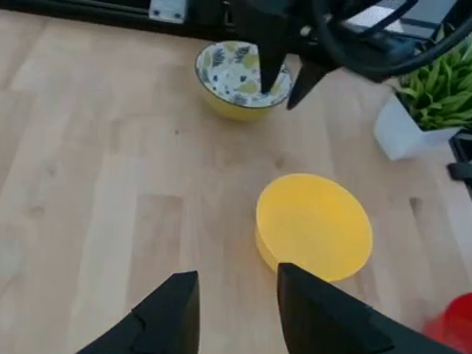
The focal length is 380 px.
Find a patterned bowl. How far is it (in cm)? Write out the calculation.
Location: (245, 78)
Edge pixels: (200, 54), (276, 106)
Span in pixels = √((276 − 200)² + (106 − 54)²) = 92 px
Physical span ≈ 11.6 cm
Depth = focal length × physical span ÷ span in pixels = 380 × 11.6 ÷ 92 = 47.9 cm
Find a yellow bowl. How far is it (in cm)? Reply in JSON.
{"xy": [313, 225], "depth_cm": 41.5}
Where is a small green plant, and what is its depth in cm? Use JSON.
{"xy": [452, 80], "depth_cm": 39.2}
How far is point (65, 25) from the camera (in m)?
0.532
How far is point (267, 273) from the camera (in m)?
0.383
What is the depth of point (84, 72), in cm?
49.0
